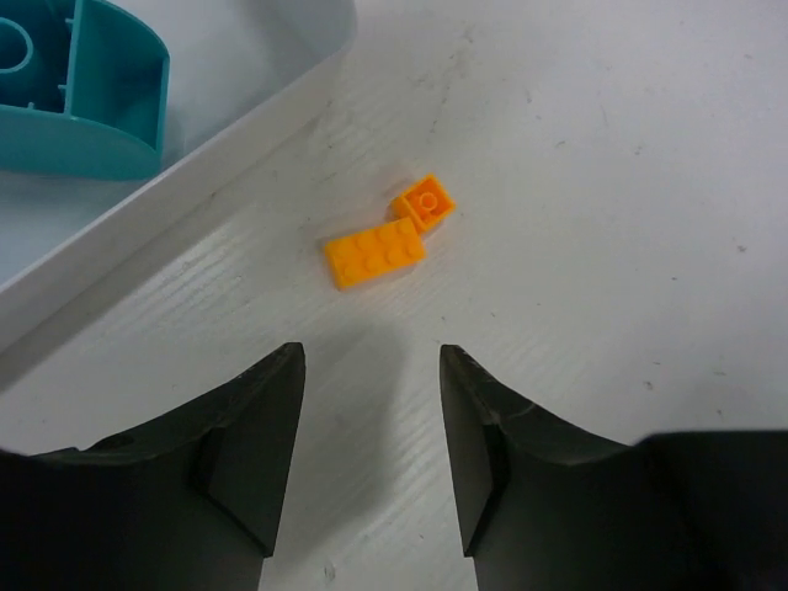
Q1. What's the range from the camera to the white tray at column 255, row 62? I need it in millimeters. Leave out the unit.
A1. 164

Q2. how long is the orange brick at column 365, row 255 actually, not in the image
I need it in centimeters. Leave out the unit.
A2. 3.3

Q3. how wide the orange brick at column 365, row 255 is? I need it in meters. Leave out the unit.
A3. 0.015

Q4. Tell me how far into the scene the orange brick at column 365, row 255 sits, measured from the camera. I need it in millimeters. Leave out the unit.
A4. 162

